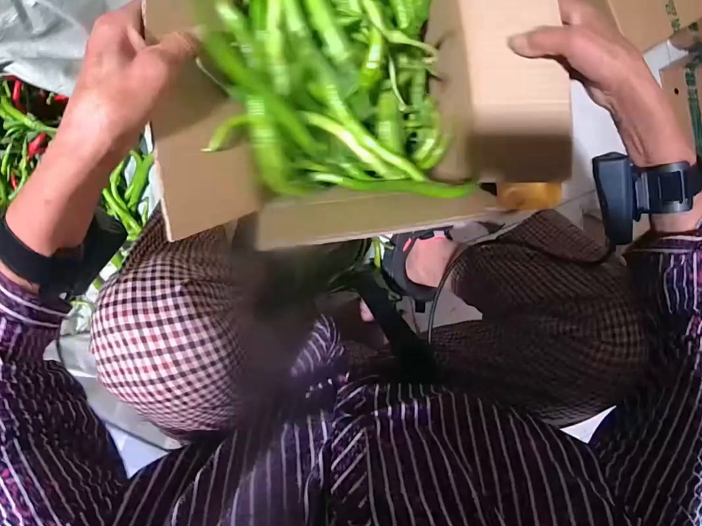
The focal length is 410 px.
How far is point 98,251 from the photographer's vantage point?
0.848 feet

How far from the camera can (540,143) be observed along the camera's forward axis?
29.8 cm

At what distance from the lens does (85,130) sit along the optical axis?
18.0 cm

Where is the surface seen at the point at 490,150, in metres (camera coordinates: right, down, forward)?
(0.120, -0.088, 0.316)

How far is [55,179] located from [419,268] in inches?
19.86

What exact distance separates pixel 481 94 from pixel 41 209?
336 millimetres

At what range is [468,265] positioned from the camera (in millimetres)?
495

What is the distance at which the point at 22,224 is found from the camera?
17.9 cm

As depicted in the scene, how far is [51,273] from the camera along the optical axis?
205mm

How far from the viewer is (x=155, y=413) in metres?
0.23

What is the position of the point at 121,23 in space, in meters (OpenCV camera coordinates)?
(-0.134, -0.140, 0.180)

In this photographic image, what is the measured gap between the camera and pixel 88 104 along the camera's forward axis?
176mm

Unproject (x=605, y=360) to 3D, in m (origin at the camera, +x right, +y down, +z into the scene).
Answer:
(0.201, 0.084, 0.265)

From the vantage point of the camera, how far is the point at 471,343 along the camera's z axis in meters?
0.42
